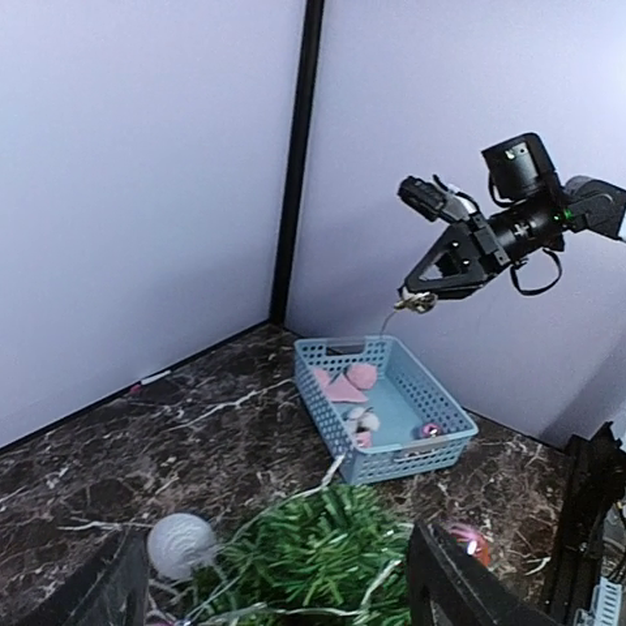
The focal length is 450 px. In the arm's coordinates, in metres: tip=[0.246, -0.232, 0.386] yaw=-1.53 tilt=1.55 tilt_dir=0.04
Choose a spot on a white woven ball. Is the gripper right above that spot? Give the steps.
White woven ball: at (181, 541)
Spot straight below the gripper: below the picture
Offset right in the picture: about -0.045 m
Offset up in the picture: about 0.120 m
Picture right, in the arm's axes = (cos(yaw), sin(yaw)) = (cos(-1.53), sin(-1.53)) = (0.041, -0.999)
Picture up, in the arm's axes = (-sin(yaw), cos(yaw)) = (0.999, 0.041)
Move = offset right * picture right + offset up * picture up = -0.045 * (0.041, -0.999) + 0.120 * (0.999, 0.041) = (0.118, 0.050) m
Target = tip + move = (0.246, -0.232) + (0.118, 0.050) = (0.364, -0.182) m
Distance to move = sqrt(0.118^2 + 0.050^2) = 0.128 m
Lined up (within 0.02 m)? 0.128 >= 0.02, so no
